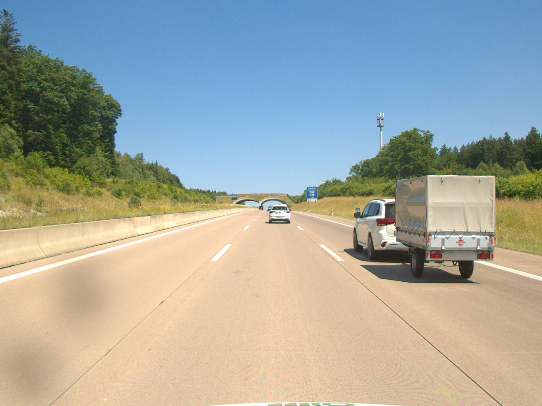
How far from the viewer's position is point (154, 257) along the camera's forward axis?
15271mm

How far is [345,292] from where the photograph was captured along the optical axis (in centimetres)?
941

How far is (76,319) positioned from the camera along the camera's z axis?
23.7 ft

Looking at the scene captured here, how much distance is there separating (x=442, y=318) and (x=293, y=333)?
2.27 metres

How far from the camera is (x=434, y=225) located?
1039cm

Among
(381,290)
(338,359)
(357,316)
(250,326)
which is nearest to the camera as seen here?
(338,359)

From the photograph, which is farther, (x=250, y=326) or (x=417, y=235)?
(x=417, y=235)

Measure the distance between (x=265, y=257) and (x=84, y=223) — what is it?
23.3ft

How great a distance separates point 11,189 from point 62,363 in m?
76.9

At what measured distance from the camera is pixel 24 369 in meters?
5.02

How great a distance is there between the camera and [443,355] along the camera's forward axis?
5.59m

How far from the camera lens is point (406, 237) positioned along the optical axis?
13336mm

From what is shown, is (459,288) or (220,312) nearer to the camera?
(220,312)

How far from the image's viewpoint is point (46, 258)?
14.7 metres

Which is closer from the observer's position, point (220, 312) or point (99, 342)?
point (99, 342)

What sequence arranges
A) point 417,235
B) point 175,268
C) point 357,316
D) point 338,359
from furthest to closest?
1. point 175,268
2. point 417,235
3. point 357,316
4. point 338,359

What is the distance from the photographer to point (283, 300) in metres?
8.53

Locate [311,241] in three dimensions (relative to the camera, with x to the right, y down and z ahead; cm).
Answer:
(167, 150, 2248)

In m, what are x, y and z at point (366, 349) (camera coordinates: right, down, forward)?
(1.01, 1.48, 5.78)

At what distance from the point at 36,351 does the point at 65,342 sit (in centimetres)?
38

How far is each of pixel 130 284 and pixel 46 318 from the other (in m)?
2.92

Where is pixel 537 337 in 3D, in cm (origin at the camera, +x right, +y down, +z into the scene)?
(307, 148, 624)

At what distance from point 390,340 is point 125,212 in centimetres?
2065
